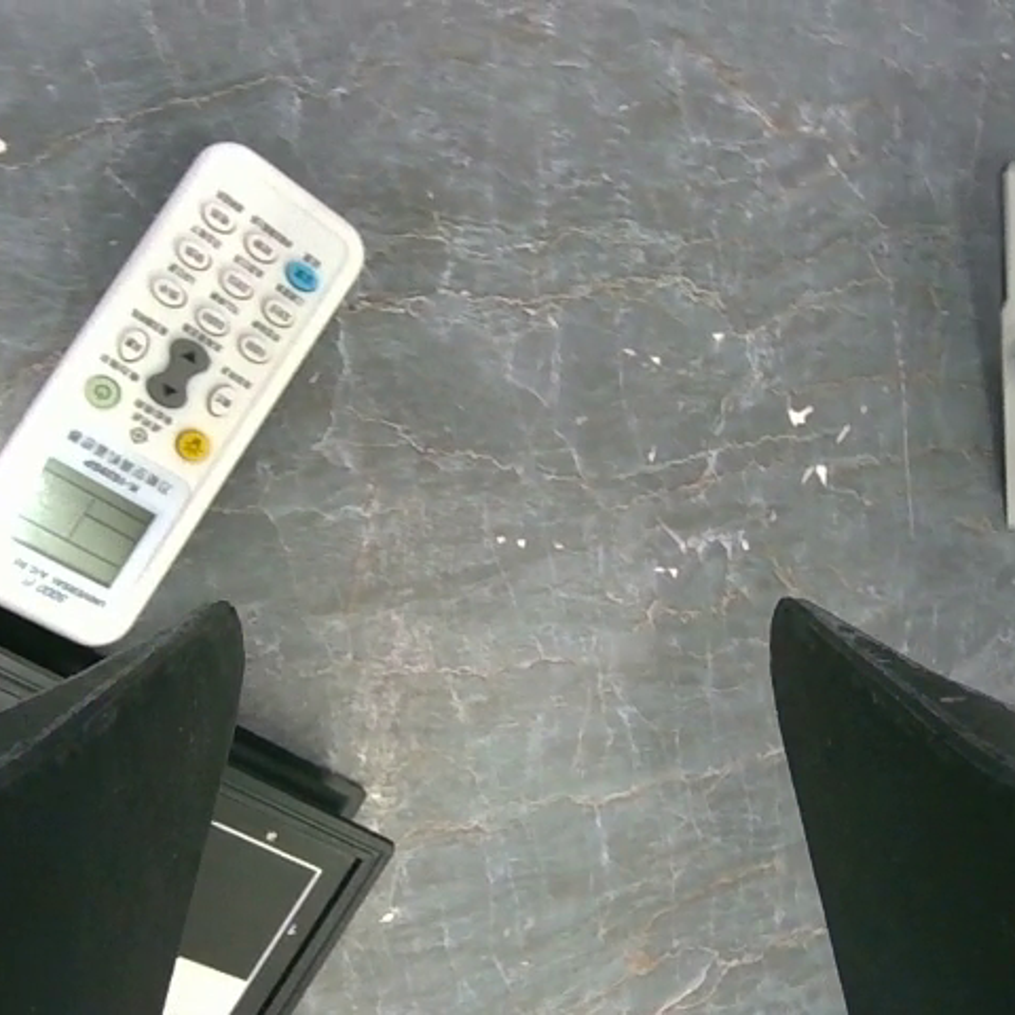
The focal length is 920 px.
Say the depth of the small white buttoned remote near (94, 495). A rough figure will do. 0.23 metres
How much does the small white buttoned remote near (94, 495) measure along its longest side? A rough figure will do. 0.13 metres
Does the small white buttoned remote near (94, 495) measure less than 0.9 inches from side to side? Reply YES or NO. NO
